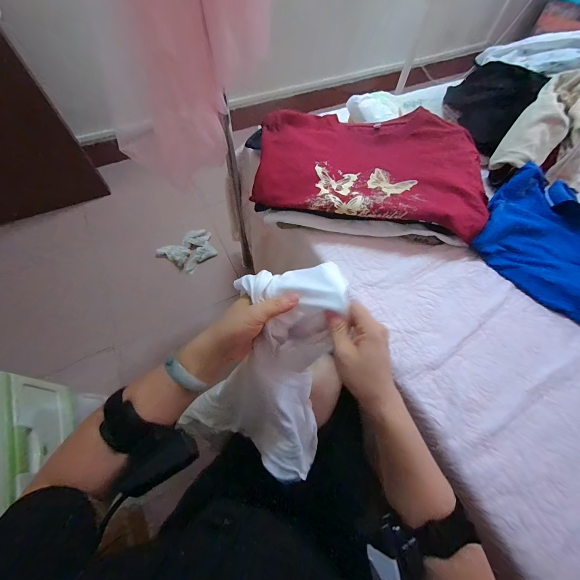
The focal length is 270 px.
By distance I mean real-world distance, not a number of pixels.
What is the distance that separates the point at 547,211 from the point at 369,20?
147.0 centimetres

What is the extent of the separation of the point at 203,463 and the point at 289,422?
9.19 inches

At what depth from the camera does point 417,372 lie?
39.9 cm

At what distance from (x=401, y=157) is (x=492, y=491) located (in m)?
0.549

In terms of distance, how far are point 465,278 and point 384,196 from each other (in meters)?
0.206

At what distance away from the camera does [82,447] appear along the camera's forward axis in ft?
0.870

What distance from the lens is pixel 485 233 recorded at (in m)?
0.493

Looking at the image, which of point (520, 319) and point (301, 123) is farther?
point (301, 123)

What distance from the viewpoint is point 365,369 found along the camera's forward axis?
0.846ft

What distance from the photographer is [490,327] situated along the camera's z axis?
44.2 centimetres

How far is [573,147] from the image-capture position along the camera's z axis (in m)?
0.559

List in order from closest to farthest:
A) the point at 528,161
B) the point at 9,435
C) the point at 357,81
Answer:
1. the point at 528,161
2. the point at 9,435
3. the point at 357,81

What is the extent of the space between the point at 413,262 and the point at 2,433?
95.4 cm

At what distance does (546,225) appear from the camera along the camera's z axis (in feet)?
1.684

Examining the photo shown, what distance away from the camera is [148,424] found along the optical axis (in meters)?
0.284

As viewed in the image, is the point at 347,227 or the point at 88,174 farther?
the point at 88,174

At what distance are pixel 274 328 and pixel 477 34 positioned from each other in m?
2.726

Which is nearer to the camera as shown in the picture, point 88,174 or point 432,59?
point 88,174

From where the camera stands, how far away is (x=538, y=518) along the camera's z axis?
32.9cm

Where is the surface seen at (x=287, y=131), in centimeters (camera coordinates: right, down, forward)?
(-0.5, -32.1, 54.6)

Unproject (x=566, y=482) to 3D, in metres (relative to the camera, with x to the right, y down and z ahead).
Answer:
(0.357, 0.249, 0.348)

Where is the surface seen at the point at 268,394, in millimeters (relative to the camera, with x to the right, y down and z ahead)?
(-28, 134, 346)

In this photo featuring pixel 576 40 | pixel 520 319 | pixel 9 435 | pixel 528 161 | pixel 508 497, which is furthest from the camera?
pixel 576 40
